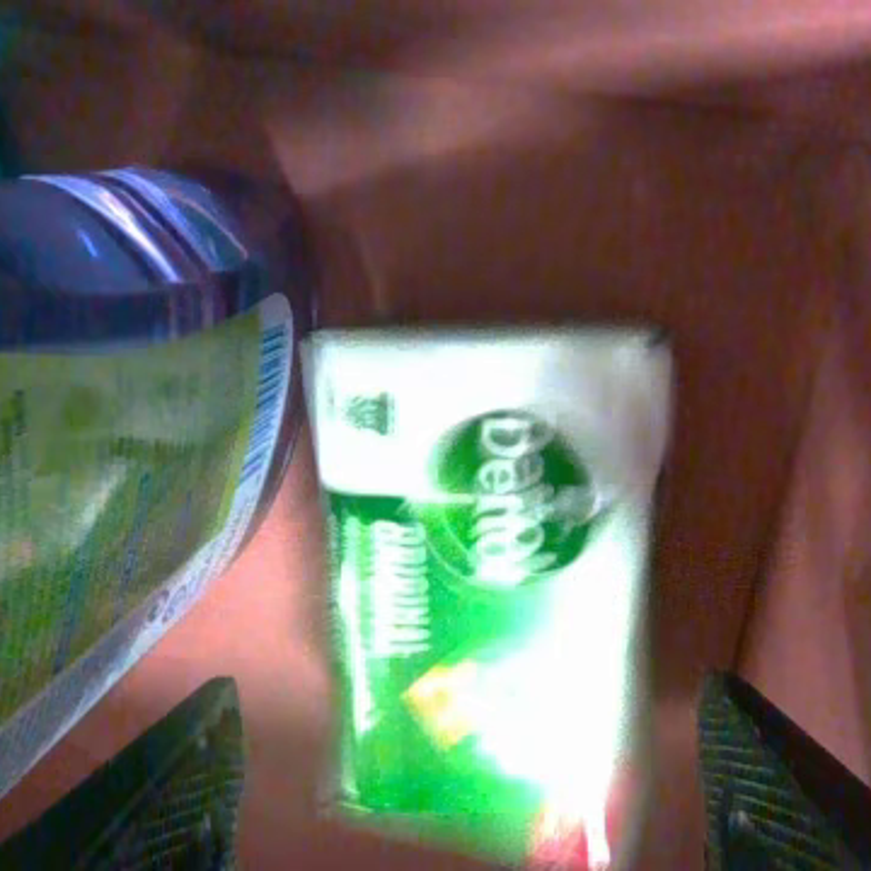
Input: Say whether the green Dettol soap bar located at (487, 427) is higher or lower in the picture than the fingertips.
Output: higher
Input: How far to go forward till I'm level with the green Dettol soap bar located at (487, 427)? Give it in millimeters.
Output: approximately 35 millimeters
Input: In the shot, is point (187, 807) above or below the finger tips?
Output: below
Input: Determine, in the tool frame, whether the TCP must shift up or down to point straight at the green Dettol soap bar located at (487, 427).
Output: up
